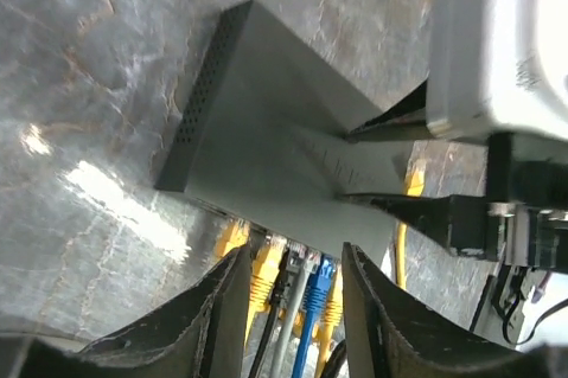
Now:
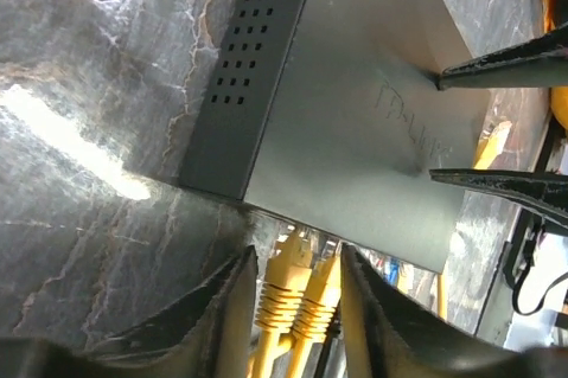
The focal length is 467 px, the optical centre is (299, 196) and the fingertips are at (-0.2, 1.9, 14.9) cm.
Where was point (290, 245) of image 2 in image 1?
[230, 231]
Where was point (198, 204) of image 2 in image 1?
[171, 200]
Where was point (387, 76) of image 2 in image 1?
[295, 132]
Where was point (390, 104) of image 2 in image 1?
[300, 146]
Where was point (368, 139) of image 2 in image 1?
[280, 165]
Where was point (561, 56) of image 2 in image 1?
[395, 123]
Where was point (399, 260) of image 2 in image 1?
[325, 254]
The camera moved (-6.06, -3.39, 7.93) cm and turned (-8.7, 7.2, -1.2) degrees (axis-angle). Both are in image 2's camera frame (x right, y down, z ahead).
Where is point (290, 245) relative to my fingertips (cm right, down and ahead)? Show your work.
Match in image 1: (230, 231)
Lens distortion: small
Corrected for the turn = (230, 231) rotated by (8.7, -7.2, 1.2) degrees = (168, 158)
Disparity in x = 168 − 290 = -122 px
Pixels from centre = 168 − 299 = -131 px
Depth = (focal length × move right − pixels from centre × move ahead) ÷ disparity = (467 × (-6.06) − (-131) × 7.93) ÷ (-122) = (-2830.02 − (-1038.83)) ÷ (-122) = -1791.19 ÷ (-122) = 14.7 cm
Right of the camera = (x − centre x) × depth ÷ focal length = (290 − 299) × 14.7 ÷ 467 = -0.3 cm
Down from the camera = (y − centre y) × depth ÷ focal length = (245 − 196) × 14.7 ÷ 467 = 1.5 cm
From the fingertips = (right, down, depth) − fingertips = (-0.3, 1.5, 14.7) − (-0.2, 1.9, 14.9) = (-0.1, -0.4, -0.2) cm
If I closed now, would that point be between the fingertips? yes
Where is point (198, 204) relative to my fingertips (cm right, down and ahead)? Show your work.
Match in image 1: (171, 200)
Lens distortion: small
Corrected for the turn = (171, 200) rotated by (8.7, -7.2, 1.2) degrees = (104, 124)
Disparity in x = 104 − 198 = -94 px
Pixels from centre = 104 − 299 = -195 px
Depth = (focal length × move right − pixels from centre × move ahead) ÷ disparity = (467 × (-6.06) − (-195) × 7.93) ÷ (-94) = (-2830.02 − (-1546.35)) ÷ (-94) = -1283.67 ÷ (-94) = 13.7 cm
Right of the camera = (x − centre x) × depth ÷ focal length = (198 − 299) × 13.7 ÷ 467 = -3.0 cm
Down from the camera = (y − centre y) × depth ÷ focal length = (204 − 196) × 13.7 ÷ 467 = 0.2 cm
From the fingertips = (right, down, depth) − fingertips = (-3.0, 0.2, 13.7) − (-0.2, 1.9, 14.9) = (-2.8, -1.7, -1.2) cm
If I closed now, would that point be between the fingertips? no
